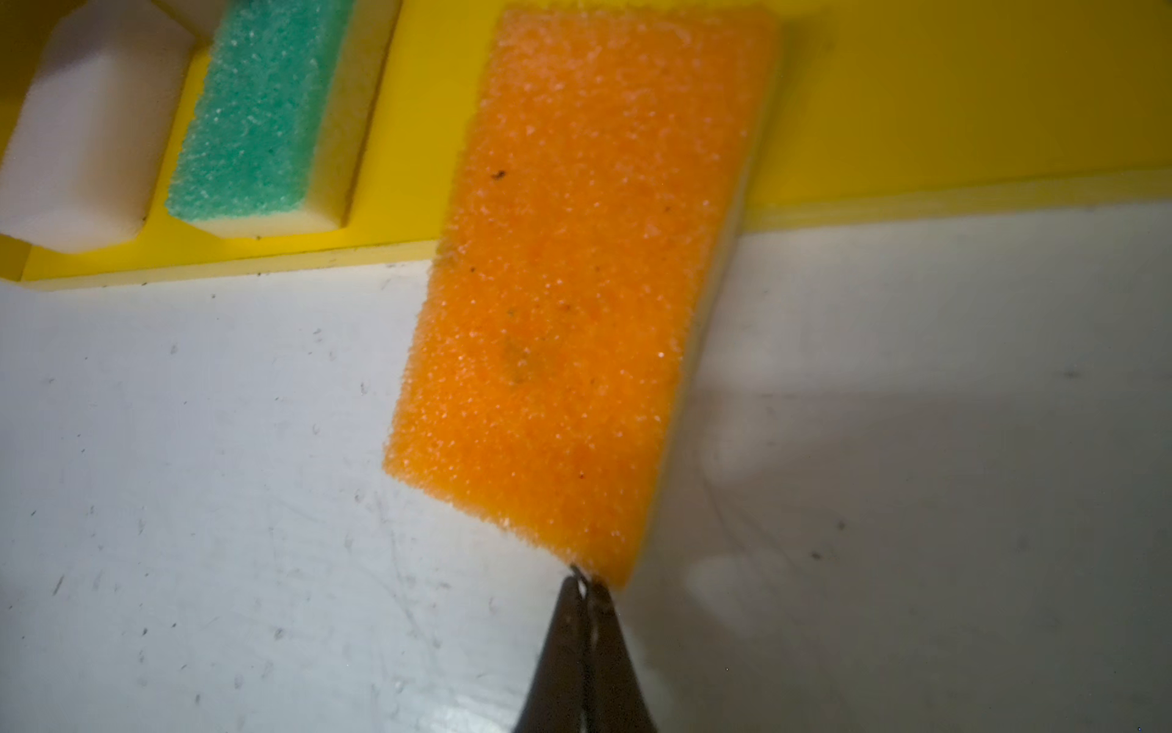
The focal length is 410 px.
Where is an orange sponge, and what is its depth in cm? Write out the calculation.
Position in the image: (592, 227)
Edges: (445, 228), (703, 301)
Span in the image = sqrt((703 - 445)^2 + (301 - 228)^2) = 268 px
Physical span: about 6.8 cm
Depth = focal length * physical span / span in the image = 410 * 6.8 / 268 = 10.4 cm
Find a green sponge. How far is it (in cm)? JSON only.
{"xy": [262, 179], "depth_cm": 13.8}
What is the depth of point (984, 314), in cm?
9.1
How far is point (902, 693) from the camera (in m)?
0.083
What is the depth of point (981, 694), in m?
0.079
